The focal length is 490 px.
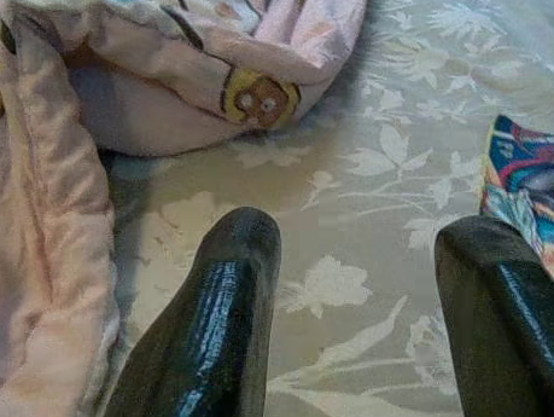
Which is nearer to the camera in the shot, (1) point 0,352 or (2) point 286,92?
(1) point 0,352

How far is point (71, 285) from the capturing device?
296 mm

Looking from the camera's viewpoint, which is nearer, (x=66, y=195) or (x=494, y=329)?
(x=494, y=329)

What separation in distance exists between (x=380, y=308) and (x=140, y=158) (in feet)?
0.748

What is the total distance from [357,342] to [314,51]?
0.796 ft

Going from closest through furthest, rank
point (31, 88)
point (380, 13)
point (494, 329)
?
point (494, 329), point (31, 88), point (380, 13)

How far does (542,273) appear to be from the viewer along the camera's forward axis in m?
0.071

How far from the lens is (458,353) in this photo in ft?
0.297

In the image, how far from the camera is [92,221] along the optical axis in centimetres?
31.8

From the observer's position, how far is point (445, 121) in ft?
1.406

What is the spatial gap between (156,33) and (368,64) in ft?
0.797

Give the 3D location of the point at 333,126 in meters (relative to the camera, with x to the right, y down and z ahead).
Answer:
(0.051, -0.072, 0.432)

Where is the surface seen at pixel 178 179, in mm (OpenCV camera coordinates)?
(-76, -22, 390)

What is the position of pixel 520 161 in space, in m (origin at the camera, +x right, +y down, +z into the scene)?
(0.193, -0.037, 0.371)

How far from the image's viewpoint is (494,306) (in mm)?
67

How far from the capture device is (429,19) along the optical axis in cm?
56.4

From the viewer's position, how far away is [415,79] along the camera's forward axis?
1.574 feet

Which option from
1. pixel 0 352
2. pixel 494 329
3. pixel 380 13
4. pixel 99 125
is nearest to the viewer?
pixel 494 329

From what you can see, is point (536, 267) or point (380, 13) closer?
point (536, 267)

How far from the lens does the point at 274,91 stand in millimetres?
381

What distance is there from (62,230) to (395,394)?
0.725 ft

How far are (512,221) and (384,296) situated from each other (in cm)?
10.9
